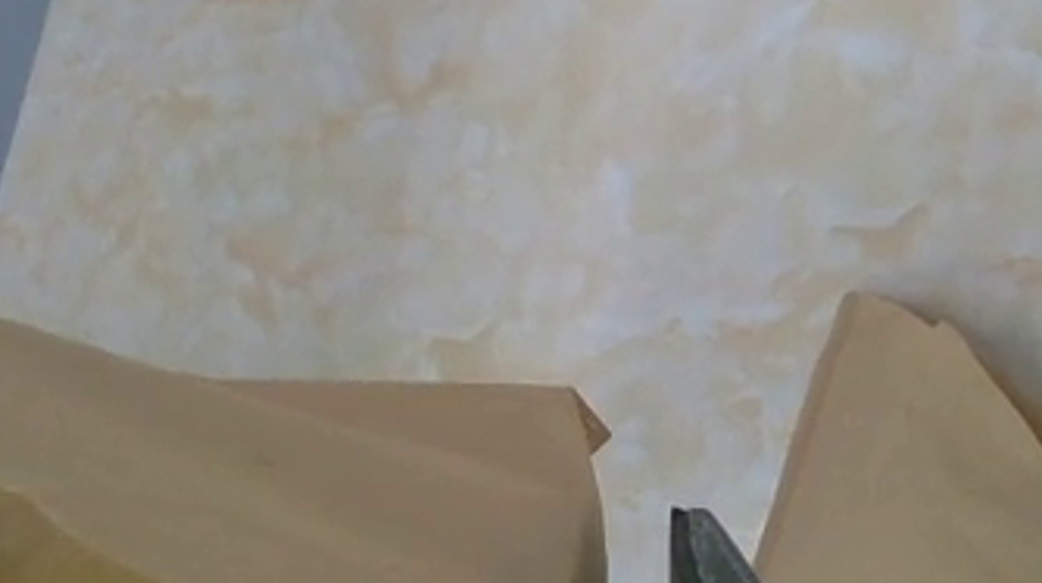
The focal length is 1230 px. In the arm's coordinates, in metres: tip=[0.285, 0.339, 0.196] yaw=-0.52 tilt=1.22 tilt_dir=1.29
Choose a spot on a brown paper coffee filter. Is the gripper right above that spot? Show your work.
Brown paper coffee filter: pixel (248, 578)
Going straight down, the gripper lands at: (630, 534)
Offset right in the image ≈ -0.003 m
Offset up in the image ≈ -0.010 m
Image right, in the arm's axes = (cos(yaw), sin(yaw)) = (cos(-0.52), sin(-0.52)) = (0.868, -0.497)
Image up, in the arm's axes = (-sin(yaw), cos(yaw)) = (0.497, 0.868)
Move = offset right × image right + offset up × image up = -0.003 × (0.868, -0.497) + (-0.010) × (0.497, 0.868) = (-0.008, -0.007) m
Goal = tip + move = (0.285, 0.339) + (-0.008, -0.007) = (0.277, 0.332) m
Length of the move = √((-0.008)² + (-0.007)²) = 0.011 m
Lined up (within 0.02 m)? 0.011 < 0.02, so yes
